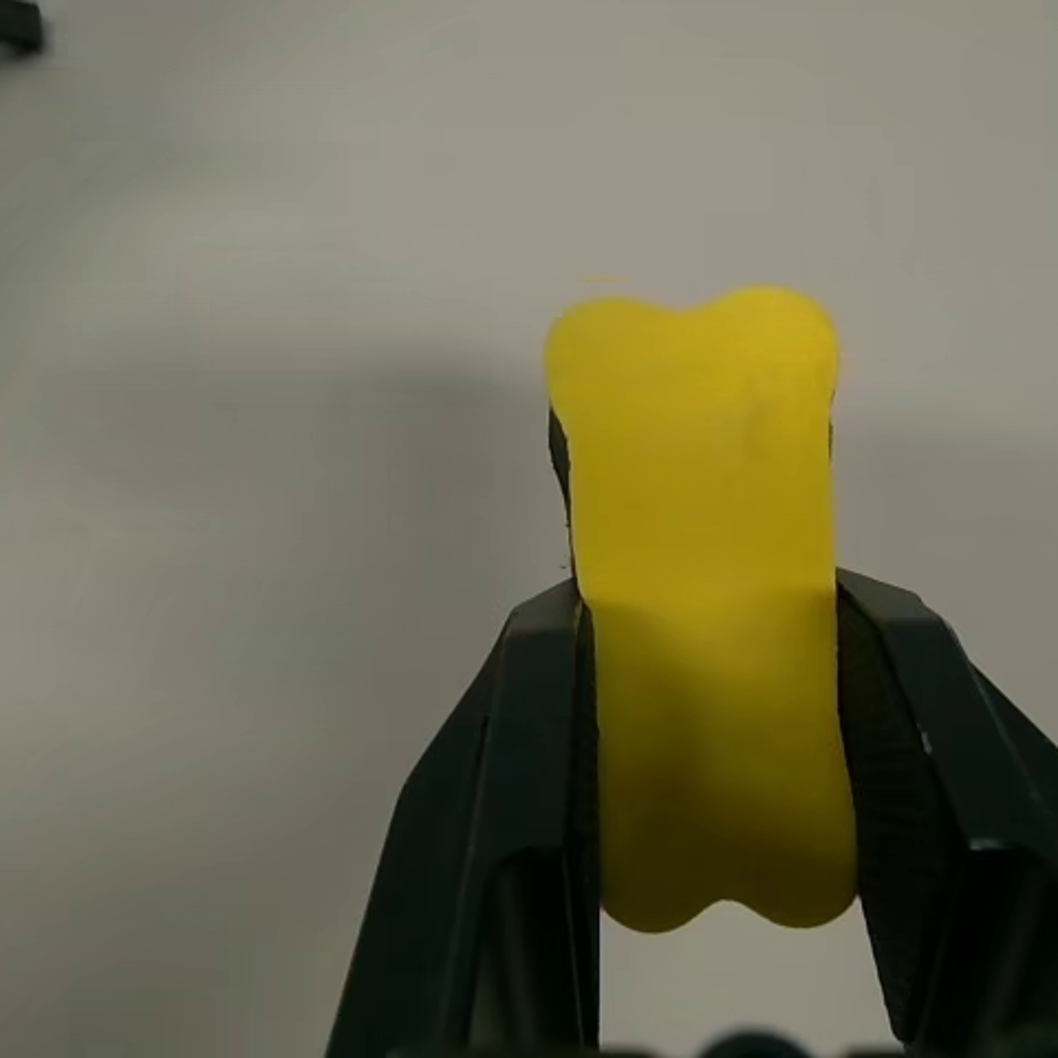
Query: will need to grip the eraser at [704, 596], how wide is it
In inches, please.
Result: 1.0 inches
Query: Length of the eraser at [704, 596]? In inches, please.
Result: 2.4 inches
